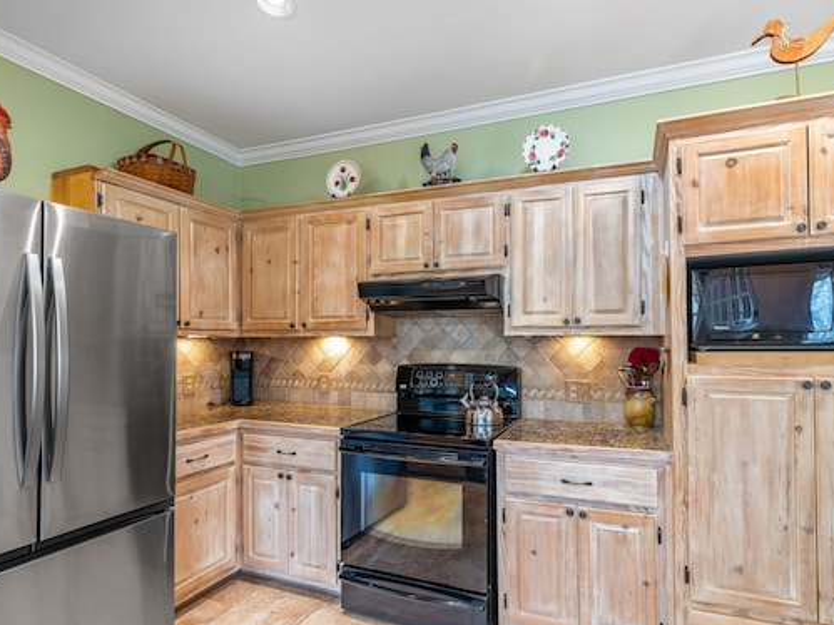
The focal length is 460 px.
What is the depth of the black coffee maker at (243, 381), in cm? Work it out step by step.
Opposite edges: (242, 350), (241, 406)
Real size ≈ 40.2 cm
Size in the image = √((242 − 241)² + (406 − 350)²) = 56 px
Depth = focal length × real size / size in the image = 460 × 40.2 / 56 = 330.2 cm
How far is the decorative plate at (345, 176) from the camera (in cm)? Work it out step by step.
Opposite edges: (343, 159), (343, 198)
Real size ≈ 25.1 cm
Size in the image = 198 − 159 = 39 px
Depth = focal length × real size / size in the image = 460 × 25.1 / 39 = 296.1 cm
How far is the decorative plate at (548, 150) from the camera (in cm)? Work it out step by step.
Opposite edges: (522, 147), (569, 147)
Real size ≈ 26.4 cm
Size in the image = 569 − 522 = 47 px
Depth = focal length × real size / size in the image = 460 × 26.4 / 47 = 258.4 cm
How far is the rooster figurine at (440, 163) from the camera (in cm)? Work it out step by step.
Opposite edges: (426, 142), (426, 185)
Real size ≈ 25.4 cm
Size in the image = 185 − 142 = 43 px
Depth = focal length × real size / size in the image = 460 × 25.4 / 43 = 271.7 cm
